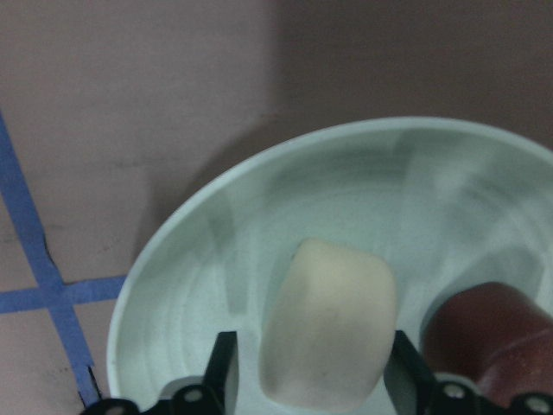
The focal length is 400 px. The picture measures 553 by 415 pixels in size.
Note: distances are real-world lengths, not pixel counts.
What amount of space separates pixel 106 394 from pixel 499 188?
0.187 meters

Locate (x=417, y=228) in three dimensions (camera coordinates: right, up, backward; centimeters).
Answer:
(5.3, -0.8, -15.5)

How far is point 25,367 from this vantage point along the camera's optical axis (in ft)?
0.564

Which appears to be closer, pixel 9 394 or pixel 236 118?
pixel 236 118

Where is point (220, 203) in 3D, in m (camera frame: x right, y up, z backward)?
(-0.019, 0.001, -0.130)

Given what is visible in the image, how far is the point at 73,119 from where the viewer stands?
0.133m

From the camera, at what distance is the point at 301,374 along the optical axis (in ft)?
0.421

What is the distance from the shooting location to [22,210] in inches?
5.66

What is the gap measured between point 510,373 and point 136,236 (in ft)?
0.466

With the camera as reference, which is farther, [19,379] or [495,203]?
[19,379]

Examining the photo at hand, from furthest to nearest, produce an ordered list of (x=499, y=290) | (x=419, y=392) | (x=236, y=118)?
(x=499, y=290)
(x=236, y=118)
(x=419, y=392)

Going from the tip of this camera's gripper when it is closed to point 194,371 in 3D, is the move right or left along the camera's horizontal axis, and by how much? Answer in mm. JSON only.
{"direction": "left", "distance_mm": 49}

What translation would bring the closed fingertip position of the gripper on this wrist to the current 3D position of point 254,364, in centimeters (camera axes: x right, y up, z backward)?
(-2.3, -1.1, -1.5)

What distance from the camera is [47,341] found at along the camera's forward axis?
167 millimetres

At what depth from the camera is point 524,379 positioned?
13.8 centimetres

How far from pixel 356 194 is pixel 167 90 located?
0.075m

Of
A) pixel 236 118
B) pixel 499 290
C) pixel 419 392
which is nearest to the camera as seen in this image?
pixel 419 392

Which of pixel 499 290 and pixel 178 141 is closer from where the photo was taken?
pixel 178 141

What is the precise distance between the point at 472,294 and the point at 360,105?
0.289 feet

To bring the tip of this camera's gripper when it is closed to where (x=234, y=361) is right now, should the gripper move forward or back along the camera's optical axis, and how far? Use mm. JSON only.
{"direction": "back", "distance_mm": 19}

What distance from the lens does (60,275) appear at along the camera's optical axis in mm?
155

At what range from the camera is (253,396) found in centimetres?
18.3

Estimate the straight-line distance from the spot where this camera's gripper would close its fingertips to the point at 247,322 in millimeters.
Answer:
28

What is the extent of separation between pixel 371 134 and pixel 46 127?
0.106 meters

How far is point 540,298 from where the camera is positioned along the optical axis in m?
0.169

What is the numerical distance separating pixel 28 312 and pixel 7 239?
3.4cm

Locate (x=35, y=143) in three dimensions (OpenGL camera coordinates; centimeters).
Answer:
(-8.3, 2.1, -13.5)
